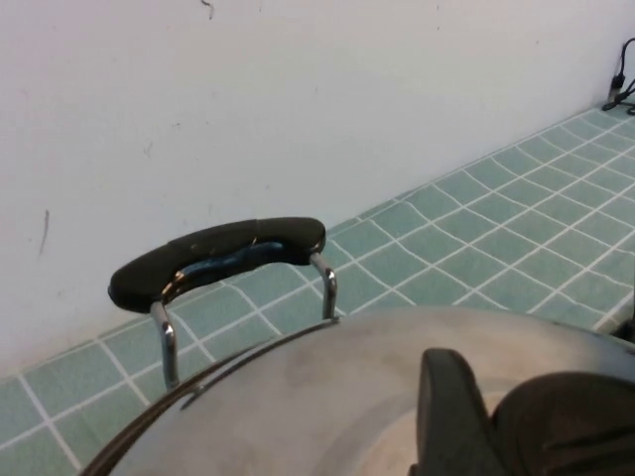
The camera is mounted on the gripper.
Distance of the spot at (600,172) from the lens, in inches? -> 23
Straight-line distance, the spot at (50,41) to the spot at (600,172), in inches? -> 20
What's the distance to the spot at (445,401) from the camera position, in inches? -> 4
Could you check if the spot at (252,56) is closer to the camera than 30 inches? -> yes
